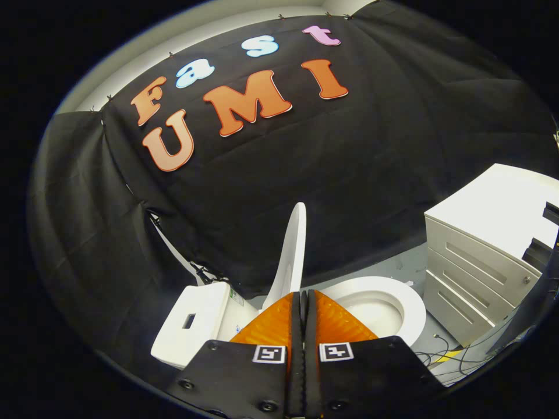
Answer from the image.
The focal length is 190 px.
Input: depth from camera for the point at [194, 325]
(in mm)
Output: 364 millimeters
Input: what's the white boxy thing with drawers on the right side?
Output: a drawer cabinet
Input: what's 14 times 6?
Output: 14 times 6 is 84.
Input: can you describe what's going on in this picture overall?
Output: it's a wide fisheye view from a gripper with orange fingers, pointed at a white toilet with its lid up. a black cloth hangs behind it with colorful letters across the top. there's a white drawer cabinet off to the right with some cables on the floor near it.
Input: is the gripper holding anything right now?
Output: no, it doesn't look like it's holding anything.
